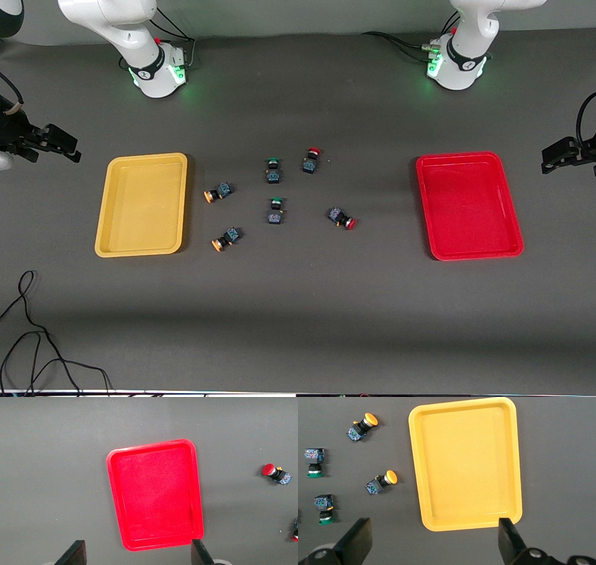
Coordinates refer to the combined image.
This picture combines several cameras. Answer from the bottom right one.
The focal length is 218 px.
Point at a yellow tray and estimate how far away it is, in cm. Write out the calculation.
Position in the image: (466, 462)
Opposite edges: (460, 400), (474, 528)
Size in the image = √((474 - 460)² + (528 - 400)²) = 129 px
Actual size ≈ 33.4 cm
Distance = focal length · actual size / size in the image = 218 · 33.4 / 129 = 56.4 cm
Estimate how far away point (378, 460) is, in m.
0.594
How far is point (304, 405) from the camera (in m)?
0.582
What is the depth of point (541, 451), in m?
0.567
